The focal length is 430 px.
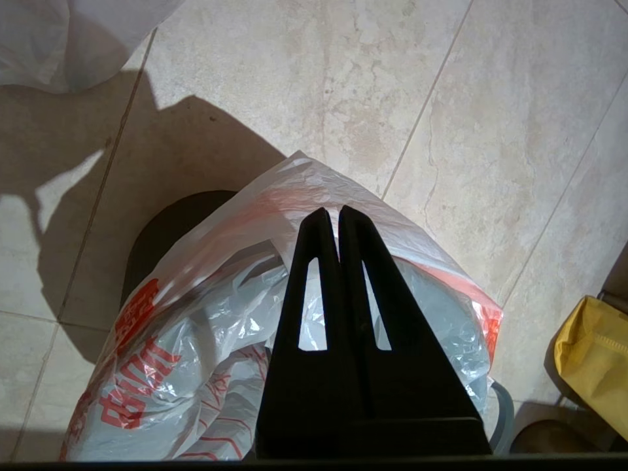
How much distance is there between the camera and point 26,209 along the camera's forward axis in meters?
0.39

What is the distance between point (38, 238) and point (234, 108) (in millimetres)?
230

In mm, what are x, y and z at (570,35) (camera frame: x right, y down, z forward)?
(331, -259, 565)

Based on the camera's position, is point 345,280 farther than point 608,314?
No

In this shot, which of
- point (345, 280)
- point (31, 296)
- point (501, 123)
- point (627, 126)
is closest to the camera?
point (345, 280)

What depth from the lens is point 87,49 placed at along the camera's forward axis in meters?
0.32

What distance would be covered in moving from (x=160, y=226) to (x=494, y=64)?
0.44 m

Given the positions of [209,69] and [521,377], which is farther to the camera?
[521,377]

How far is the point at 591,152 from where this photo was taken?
2.125 feet

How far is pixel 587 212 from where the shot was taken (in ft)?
2.25

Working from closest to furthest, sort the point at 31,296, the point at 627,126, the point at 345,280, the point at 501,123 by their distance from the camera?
the point at 345,280 → the point at 31,296 → the point at 501,123 → the point at 627,126

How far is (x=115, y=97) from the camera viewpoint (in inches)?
15.24

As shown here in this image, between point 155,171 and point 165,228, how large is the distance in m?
0.06

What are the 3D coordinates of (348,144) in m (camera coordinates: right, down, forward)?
(0.038, -0.104, 0.491)

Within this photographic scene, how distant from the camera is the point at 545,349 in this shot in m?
0.75

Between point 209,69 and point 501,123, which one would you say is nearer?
point 209,69

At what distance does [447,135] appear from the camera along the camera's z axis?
539mm

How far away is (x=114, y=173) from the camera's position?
0.41 meters

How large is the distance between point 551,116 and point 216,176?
18.29 inches

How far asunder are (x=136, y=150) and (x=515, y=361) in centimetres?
67.6

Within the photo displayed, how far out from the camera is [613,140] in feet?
2.16

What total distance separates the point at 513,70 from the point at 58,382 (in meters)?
0.65

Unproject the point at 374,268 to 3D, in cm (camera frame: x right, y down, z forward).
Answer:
(1.5, 0.9, 11.0)
